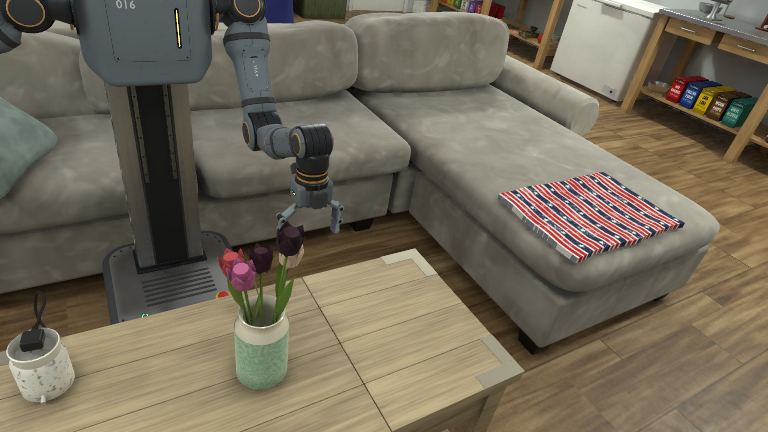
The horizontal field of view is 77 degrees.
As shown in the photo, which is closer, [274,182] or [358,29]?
[274,182]

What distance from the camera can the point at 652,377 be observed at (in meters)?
1.872

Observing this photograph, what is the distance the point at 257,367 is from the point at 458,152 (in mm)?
1400

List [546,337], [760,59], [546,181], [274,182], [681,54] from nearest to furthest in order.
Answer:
[546,337]
[274,182]
[546,181]
[760,59]
[681,54]

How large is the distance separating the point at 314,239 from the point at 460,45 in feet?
4.412

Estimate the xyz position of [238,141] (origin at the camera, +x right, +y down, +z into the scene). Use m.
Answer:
(-0.579, -0.296, 1.922)

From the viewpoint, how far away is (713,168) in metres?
3.689

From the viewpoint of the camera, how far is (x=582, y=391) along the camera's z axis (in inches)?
69.61

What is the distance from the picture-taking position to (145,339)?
3.720ft

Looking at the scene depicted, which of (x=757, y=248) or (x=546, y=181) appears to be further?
(x=757, y=248)

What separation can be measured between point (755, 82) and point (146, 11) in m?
4.899

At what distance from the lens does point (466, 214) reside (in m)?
2.033

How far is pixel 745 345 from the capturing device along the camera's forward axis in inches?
82.62

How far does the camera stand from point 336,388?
109.9cm

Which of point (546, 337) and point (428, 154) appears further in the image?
point (428, 154)

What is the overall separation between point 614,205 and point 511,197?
43.5 cm

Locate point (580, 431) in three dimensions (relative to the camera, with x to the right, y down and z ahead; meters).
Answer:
(0.662, 0.726, 1.629)

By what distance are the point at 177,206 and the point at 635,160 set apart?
10.792ft

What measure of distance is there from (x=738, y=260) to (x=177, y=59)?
293.9 centimetres

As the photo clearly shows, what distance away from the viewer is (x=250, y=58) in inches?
45.93

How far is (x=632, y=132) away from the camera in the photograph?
408.6 cm

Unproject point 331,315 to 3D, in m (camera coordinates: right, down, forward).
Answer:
(-0.139, 0.263, 1.279)

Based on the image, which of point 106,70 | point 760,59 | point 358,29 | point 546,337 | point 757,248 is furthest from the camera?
point 760,59
